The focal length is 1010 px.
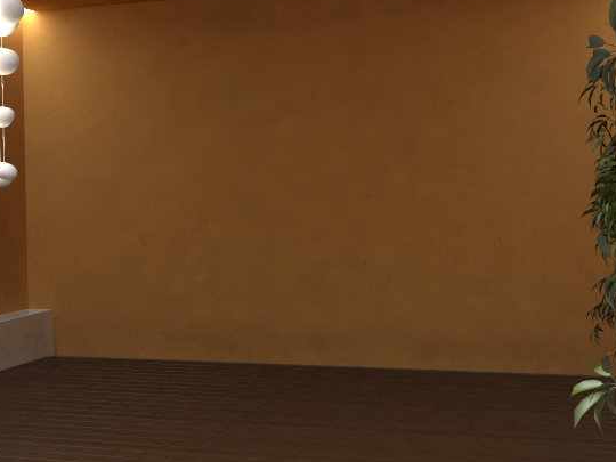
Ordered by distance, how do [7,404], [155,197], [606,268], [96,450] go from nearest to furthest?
1. [96,450]
2. [7,404]
3. [606,268]
4. [155,197]

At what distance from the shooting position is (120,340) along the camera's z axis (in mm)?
8658

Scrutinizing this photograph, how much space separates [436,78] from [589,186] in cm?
140

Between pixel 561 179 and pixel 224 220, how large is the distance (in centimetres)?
271

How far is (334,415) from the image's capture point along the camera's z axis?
6330 mm

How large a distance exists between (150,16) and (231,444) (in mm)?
4129

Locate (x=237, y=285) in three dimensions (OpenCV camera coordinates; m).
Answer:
(-0.57, 0.44, 8.30)

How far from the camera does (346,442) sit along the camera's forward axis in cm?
570

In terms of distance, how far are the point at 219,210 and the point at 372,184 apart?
1.31 m

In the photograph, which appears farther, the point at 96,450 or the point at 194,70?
the point at 194,70

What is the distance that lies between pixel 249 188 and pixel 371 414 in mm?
2551

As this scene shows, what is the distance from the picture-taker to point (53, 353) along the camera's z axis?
8847 mm

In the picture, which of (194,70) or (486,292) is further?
(194,70)

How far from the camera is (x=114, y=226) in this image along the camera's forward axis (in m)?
8.62

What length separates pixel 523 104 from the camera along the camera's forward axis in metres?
7.51

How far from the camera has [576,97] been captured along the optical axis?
7.39 meters

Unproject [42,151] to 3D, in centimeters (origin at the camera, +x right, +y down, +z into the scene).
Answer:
(-231, -70, 879)

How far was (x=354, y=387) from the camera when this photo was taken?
718 cm

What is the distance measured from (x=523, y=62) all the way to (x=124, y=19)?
335 cm

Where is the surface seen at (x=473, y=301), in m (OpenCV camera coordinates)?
(1.26, 0.53, 7.70)

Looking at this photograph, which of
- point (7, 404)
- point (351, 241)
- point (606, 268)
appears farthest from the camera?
point (351, 241)

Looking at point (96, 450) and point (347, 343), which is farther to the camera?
point (347, 343)

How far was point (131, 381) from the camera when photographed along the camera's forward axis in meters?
7.56
